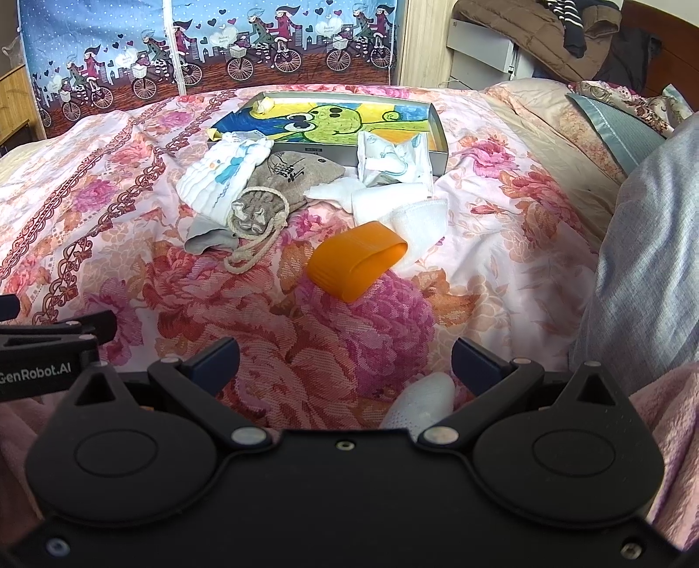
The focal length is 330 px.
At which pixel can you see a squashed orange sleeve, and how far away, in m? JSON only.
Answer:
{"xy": [356, 260], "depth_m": 0.286}

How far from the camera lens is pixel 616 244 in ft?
0.609

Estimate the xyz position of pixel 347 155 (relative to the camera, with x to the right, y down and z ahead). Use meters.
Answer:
(0.000, -0.154, 0.422)

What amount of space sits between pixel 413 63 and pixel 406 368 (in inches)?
51.42

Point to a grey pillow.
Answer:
(651, 236)

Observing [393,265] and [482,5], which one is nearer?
[393,265]

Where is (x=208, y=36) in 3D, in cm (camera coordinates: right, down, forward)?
(-48.3, -81.0, 83.4)

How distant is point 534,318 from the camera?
0.270 m

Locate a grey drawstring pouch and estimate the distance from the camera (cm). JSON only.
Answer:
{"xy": [279, 183], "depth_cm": 36.9}

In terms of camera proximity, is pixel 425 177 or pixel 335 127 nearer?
pixel 425 177

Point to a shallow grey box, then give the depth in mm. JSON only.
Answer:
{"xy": [438, 131], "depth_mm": 507}

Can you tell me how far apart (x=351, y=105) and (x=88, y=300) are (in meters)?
0.581

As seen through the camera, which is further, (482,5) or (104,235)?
(482,5)

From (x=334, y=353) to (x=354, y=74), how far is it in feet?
3.961

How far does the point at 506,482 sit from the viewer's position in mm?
41

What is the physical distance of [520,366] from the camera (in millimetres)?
85

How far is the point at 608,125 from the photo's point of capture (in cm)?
54.6

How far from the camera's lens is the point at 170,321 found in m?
0.256

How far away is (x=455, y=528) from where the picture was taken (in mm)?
35

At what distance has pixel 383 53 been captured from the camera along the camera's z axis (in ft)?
3.544

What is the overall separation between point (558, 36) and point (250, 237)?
1.037m

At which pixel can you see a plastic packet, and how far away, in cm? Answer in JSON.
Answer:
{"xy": [393, 159], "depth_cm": 39.8}
